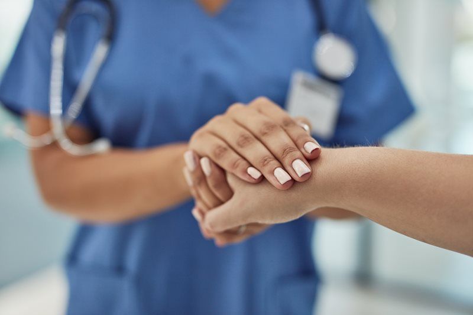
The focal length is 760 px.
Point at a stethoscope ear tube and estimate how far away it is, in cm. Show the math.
Location: (77, 97)
Opposite edges: (65, 32), (74, 155)
Size in the image = sqrt((74 - 65)**2 + (155 - 32)**2) = 123 px
Physical size ~ 14.1 cm
Depth = focal length * physical size / size in the image = 760 * 14.1 / 123 = 87.1 cm
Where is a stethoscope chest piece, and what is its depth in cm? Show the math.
Location: (334, 57)
Opposite edges: (320, 35), (347, 77)
Size in the image = sqrt((347 - 320)**2 + (77 - 35)**2) = 50 px
Physical size ~ 5.8 cm
Depth = focal length * physical size / size in the image = 760 * 5.8 / 50 = 88.2 cm
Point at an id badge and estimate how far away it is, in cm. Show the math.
Location: (315, 102)
Opposite edges: (295, 71), (334, 132)
Size in the image = sqrt((334 - 295)**2 + (132 - 71)**2) = 72 px
Physical size ~ 8.4 cm
Depth = focal length * physical size / size in the image = 760 * 8.4 / 72 = 88.7 cm
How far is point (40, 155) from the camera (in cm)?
89.5
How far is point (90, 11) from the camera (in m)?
0.866
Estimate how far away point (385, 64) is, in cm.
97.0
